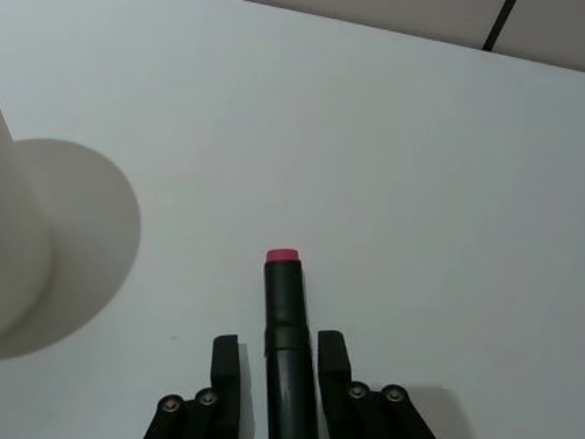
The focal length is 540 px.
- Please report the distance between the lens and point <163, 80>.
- 0.260 metres
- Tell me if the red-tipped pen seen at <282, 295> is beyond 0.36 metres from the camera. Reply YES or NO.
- NO
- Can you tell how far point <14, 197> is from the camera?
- 0.161 metres
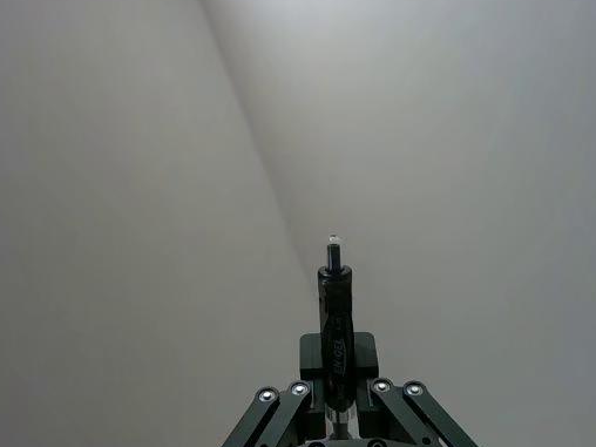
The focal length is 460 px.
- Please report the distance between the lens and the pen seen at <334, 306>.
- 0.143 metres
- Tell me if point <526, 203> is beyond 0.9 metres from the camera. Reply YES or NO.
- NO
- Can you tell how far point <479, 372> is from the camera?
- 0.489 metres
